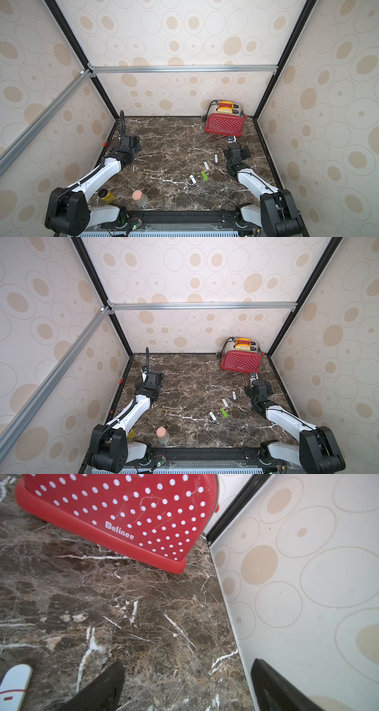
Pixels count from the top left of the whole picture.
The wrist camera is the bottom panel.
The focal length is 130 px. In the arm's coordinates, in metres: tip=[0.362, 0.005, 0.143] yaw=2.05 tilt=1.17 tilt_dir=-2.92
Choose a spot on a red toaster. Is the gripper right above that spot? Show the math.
Red toaster: pixel (122, 511)
Spot straight below the gripper: (140, 680)
Offset right in the picture: about -0.092 m
Offset up in the picture: about 0.185 m
Picture right, in the arm's axes = (cos(yaw), sin(yaw)) = (cos(2.05), sin(2.05)) = (-0.461, 0.887)
Picture up, in the arm's axes = (-sin(yaw), cos(yaw)) = (-0.887, -0.461)
Move = offset right * picture right + offset up * picture up = -0.092 * (-0.461, 0.887) + 0.185 * (-0.887, -0.461) = (-0.122, -0.167) m
Target = tip + move = (0.362, 0.005) + (-0.122, -0.167) = (0.240, -0.162) m
Distance to move = sqrt((-0.122)^2 + (-0.167)^2) = 0.207 m
Lined up (within 0.02 m)? 0.207 >= 0.02, so no
